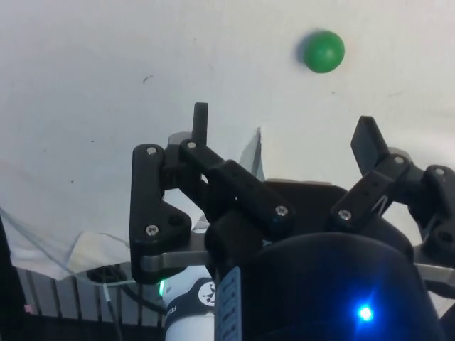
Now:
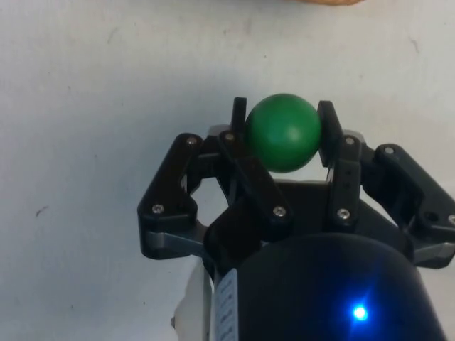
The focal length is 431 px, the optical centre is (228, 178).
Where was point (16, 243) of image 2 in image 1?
[124, 101]
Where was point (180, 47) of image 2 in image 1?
out of view
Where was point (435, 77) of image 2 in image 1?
out of view
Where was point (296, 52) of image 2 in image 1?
out of view
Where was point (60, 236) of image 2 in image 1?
[156, 100]
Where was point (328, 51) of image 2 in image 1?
out of view
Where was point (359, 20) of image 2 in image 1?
out of view
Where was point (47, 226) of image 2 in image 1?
[149, 92]
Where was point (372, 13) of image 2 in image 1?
out of view
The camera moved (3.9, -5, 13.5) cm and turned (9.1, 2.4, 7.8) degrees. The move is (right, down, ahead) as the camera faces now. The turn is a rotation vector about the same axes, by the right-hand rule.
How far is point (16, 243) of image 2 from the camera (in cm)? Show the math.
Match in image 1: (124, 101)
Lens distortion: small
Corrected for the turn = (124, 101) rotated by (-9.1, -2.4, -7.8) degrees = (101, 186)
Parallax in x = 101 - 16 = 85 px
Pixels from centre = 101 - 228 = -127 px
Depth = (focal length × move right - pixels from centre × move ahead) / parallax = (431 × 3.9 - (-127) × 13.5) / 85 = (1680.9 - (-1714.5)) / 85 = 3395.4 / 85 = 39.9 cm
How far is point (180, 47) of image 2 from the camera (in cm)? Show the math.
Match in image 1: out of view, so can't triangulate
Estimated depth ≈ 32.1 cm
